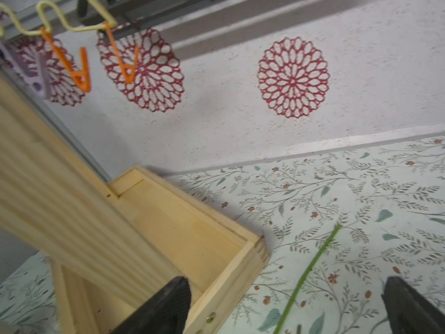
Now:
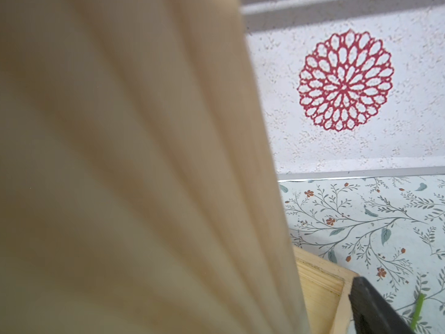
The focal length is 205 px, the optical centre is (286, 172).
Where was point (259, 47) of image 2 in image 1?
[224, 59]
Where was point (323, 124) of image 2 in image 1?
[284, 113]
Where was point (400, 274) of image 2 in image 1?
[328, 214]
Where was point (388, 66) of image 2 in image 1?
[322, 60]
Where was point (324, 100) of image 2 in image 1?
[280, 94]
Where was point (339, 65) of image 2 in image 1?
[284, 64]
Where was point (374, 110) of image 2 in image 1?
[321, 97]
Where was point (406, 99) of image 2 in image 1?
[344, 85]
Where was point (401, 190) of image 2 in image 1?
[347, 159]
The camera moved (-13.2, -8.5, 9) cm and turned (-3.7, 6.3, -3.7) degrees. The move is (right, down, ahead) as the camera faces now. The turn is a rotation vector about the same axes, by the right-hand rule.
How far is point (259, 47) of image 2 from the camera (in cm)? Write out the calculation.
Same point in image 1: (224, 59)
Lens distortion: small, but non-square pixels can throw off triangulation
Estimated depth ~ 35.5 cm
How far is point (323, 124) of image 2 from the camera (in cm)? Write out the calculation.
Same point in image 1: (284, 113)
Lens distortion: small
With the camera's turn undone = (284, 113) rotated by (3.7, -6.3, 3.7) degrees = (265, 97)
Parallax in x = 265 - 323 = -58 px
Pixels from centre = 265 - 286 = -21 px
Depth = (focal length * move right - pixels from centre * move ahead) / parallax = (205 * (-13.2) - (-21) * 9) / (-58) = (-2706 - (-189)) / (-58) = -2517 / (-58) = 43.4 cm
